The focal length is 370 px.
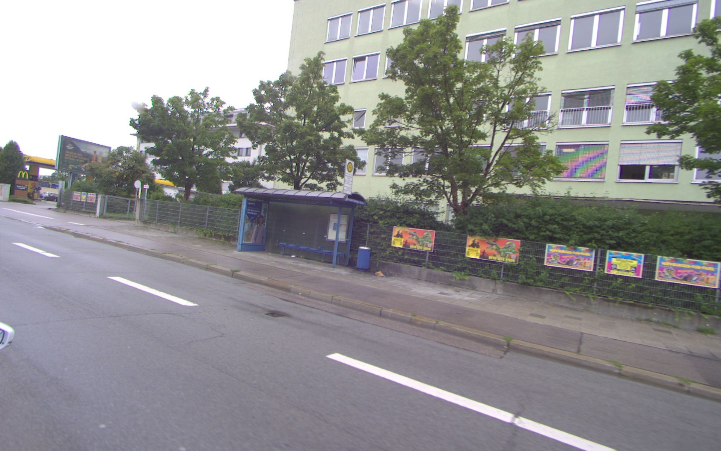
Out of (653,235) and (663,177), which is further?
(663,177)

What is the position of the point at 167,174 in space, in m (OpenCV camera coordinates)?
(-11.03, -3.35, 21.01)

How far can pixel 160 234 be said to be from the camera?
2031 centimetres

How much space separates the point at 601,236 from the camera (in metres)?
10.3

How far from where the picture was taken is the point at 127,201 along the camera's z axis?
27161mm

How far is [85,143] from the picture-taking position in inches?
1277

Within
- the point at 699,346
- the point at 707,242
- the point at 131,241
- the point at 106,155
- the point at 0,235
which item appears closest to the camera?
the point at 699,346

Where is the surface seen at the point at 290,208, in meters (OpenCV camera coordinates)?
(-3.20, -1.17, 16.48)

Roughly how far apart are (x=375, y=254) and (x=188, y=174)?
476 inches

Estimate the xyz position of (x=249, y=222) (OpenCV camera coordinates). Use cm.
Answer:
(-477, -54, 1565)

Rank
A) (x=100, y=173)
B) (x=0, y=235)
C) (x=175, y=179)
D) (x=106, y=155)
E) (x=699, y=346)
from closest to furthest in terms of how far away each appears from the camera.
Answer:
(x=699, y=346)
(x=0, y=235)
(x=175, y=179)
(x=100, y=173)
(x=106, y=155)

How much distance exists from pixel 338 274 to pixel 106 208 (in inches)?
869

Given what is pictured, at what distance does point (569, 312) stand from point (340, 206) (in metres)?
7.79

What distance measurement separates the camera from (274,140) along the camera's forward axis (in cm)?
1783

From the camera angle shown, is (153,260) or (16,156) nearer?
(153,260)

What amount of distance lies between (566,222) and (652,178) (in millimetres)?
14395

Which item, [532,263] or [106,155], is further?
[106,155]

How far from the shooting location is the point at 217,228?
19430 mm

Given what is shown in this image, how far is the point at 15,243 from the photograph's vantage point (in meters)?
11.4

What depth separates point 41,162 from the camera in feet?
159

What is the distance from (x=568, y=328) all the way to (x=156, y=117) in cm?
2079

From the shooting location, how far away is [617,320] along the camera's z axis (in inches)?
367

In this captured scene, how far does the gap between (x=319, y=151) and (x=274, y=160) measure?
199 cm
